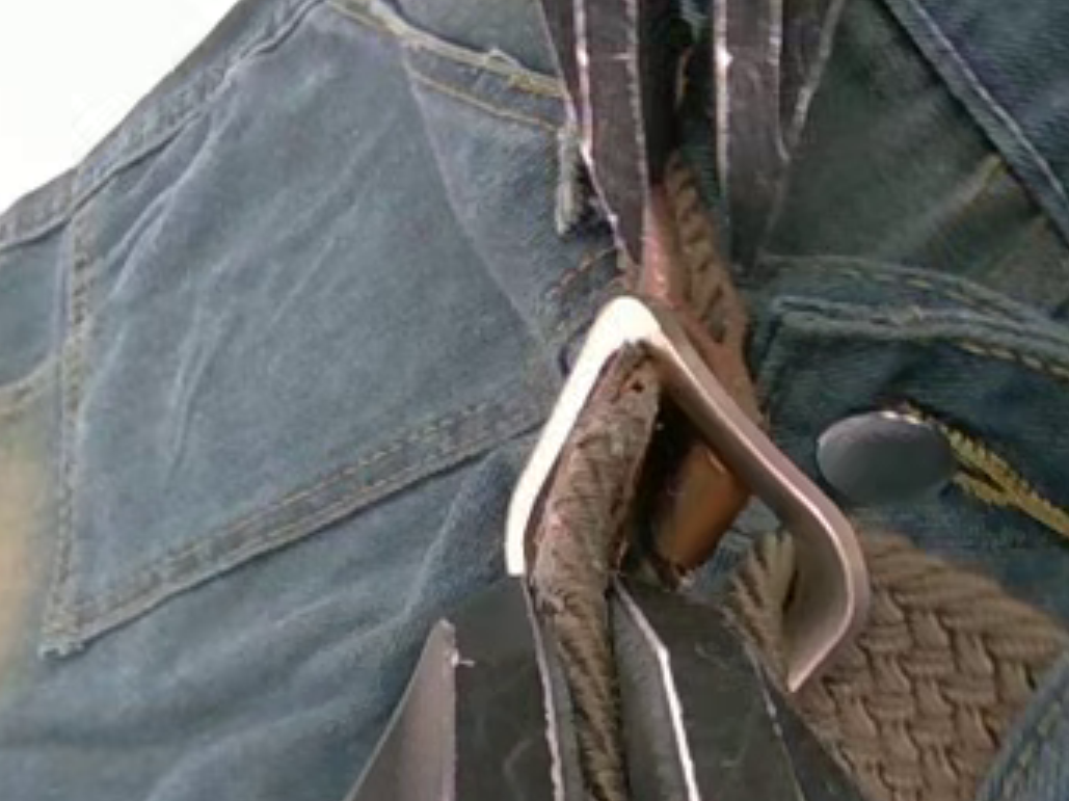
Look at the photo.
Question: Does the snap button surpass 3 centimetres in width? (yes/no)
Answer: no

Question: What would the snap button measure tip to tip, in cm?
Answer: about 1.7 centimetres

